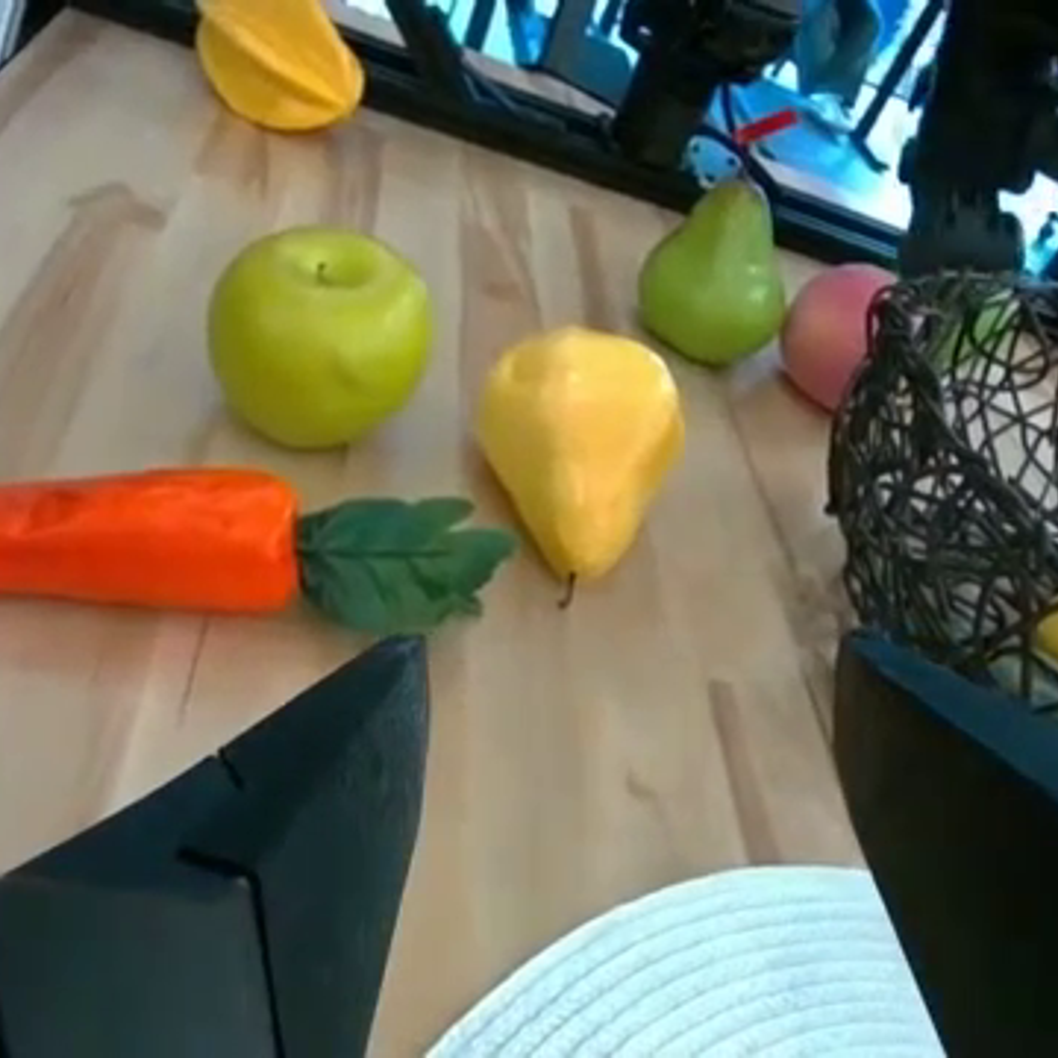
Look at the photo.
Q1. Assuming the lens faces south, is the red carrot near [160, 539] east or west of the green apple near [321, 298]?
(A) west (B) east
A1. B

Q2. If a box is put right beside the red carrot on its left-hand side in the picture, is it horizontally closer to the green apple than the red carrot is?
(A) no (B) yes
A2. A

